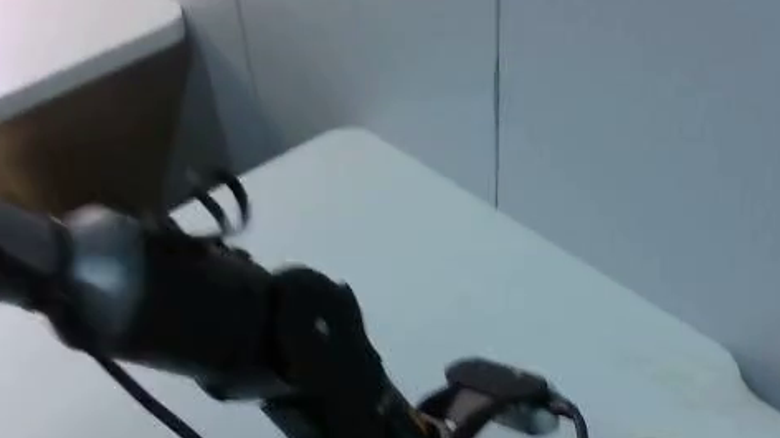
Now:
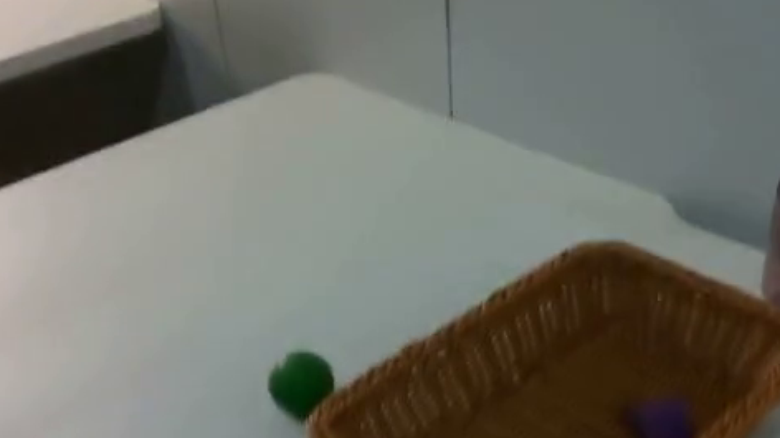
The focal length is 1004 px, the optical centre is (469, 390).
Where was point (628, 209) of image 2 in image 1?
[687, 367]
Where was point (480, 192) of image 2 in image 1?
[522, 333]
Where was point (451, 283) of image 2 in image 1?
out of view
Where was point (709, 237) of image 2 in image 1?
[776, 418]
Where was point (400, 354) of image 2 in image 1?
out of view
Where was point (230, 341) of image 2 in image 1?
out of view
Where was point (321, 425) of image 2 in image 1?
out of view
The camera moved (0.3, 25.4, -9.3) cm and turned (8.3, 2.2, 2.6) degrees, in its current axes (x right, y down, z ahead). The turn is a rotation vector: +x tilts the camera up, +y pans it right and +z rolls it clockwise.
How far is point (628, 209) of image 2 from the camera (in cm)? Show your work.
Same point in image 1: (687, 367)
Lens distortion: small
Corrected for the turn = (687, 367) rotated by (-8.3, -2.2, -2.6) degrees = (650, 504)
Shift in y = 504 - 209 = 295 px
Pixels from centre = 504 - 390 = 114 px
Depth = (focal length * move down - pixels from centre * move ahead) / shift = (1004 * 25.4 - 114 * (-9.3)) / 295 = (25501.6 - (-1060.2)) / 295 = 26561.8 / 295 = 90.0 cm
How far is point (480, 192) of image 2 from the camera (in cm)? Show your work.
Same point in image 1: (522, 333)
Lens distortion: small
Corrected for the turn = (522, 333) rotated by (-8.3, -2.2, -2.6) degrees = (484, 477)
Shift in y = 477 - 192 = 285 px
Pixels from centre = 477 - 390 = 87 px
Depth = (focal length * move down - pixels from centre * move ahead) / shift = (1004 * 25.4 - 87 * (-9.3)) / 285 = (25501.6 - (-809.1)) / 285 = 26310.7 / 285 = 92.3 cm
